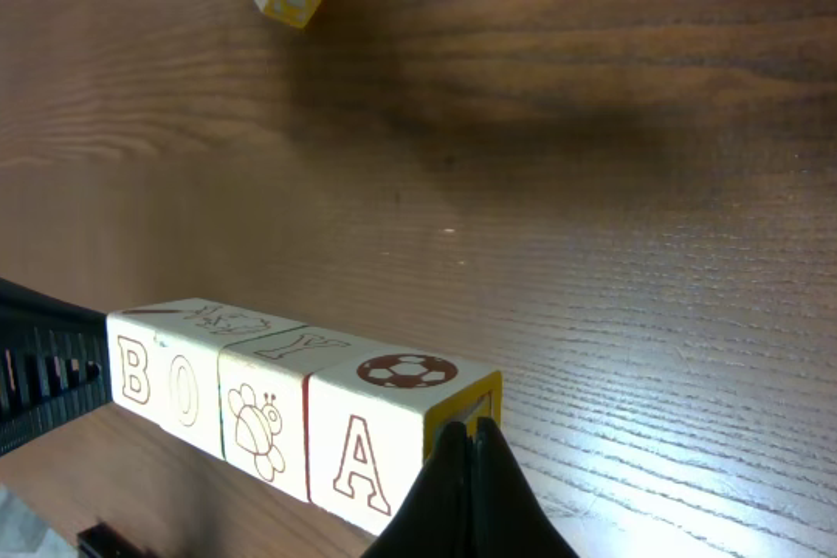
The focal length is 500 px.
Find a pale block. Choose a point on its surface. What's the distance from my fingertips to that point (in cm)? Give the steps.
Where the fingertips would meet: pixel (457, 461), depth ≈ 9.5 cm
Pale block: pixel (169, 338), depth ≈ 13.4 cm
Forward = object depth − fingertip depth = 13.4 − 9.5 = 3.9 cm
Right of the fingertips ≈ -7.7 cm
Down from the fingertips ≈ -1.8 cm
Total distance = √(forward² + right² + down²) = √(3.9² + (-7.7)² + (-1.8)²) = 8.8 cm
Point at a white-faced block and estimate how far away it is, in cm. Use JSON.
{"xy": [386, 397], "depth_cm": 9.8}
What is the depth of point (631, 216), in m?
0.203
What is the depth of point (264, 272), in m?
0.339
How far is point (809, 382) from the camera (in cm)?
17.4
